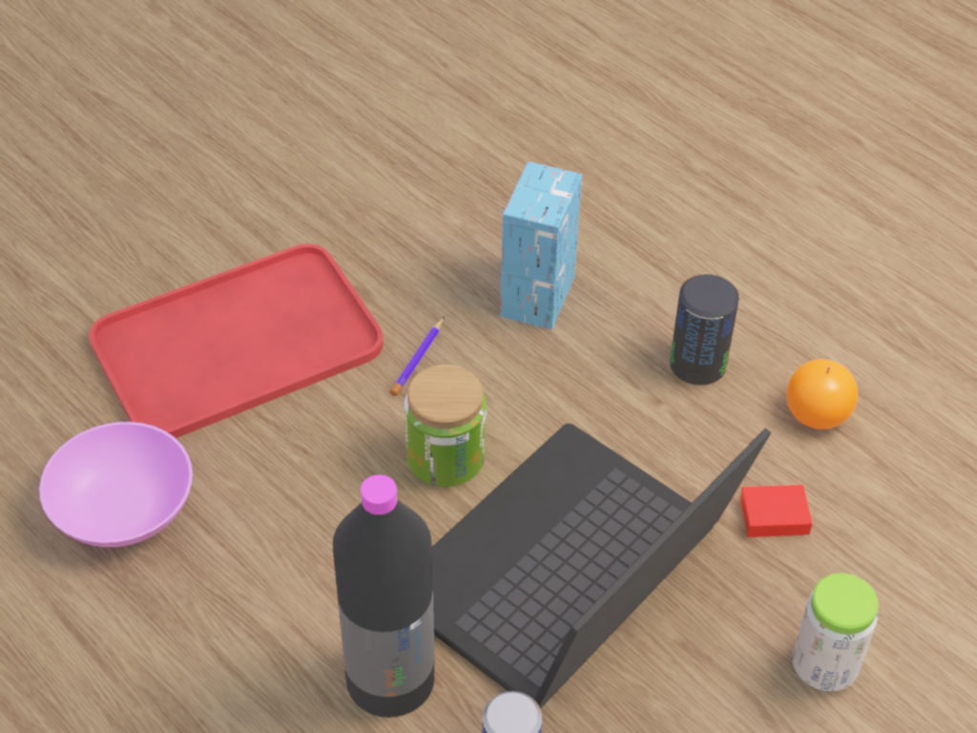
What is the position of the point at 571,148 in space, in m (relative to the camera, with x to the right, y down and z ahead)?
(0.109, -0.285, 2.164)

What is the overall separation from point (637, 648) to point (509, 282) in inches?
18.55

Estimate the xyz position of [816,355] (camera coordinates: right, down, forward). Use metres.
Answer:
(0.382, -0.013, 1.931)

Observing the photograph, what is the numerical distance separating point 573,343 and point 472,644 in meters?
0.43

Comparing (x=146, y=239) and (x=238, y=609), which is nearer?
(x=238, y=609)

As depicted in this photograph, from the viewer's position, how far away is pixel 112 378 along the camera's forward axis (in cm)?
187.6

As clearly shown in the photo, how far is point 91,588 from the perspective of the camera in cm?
170.8

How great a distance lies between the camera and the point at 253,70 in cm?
226.1

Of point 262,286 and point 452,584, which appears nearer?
point 452,584

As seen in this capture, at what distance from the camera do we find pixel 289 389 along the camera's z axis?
1879mm

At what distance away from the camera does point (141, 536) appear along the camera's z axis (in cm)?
169.7

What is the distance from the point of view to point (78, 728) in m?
1.60

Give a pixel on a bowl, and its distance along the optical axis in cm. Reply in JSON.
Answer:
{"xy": [116, 484], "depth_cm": 179.1}

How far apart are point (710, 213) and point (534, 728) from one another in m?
0.84

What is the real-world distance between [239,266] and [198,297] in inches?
2.42

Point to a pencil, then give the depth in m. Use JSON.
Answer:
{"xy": [416, 359], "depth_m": 1.907}

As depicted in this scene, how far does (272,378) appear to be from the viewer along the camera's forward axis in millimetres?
1894

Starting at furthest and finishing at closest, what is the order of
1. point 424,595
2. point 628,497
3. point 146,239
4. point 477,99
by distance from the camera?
point 477,99 > point 146,239 > point 628,497 > point 424,595

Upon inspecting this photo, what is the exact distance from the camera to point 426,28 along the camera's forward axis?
2.33 meters
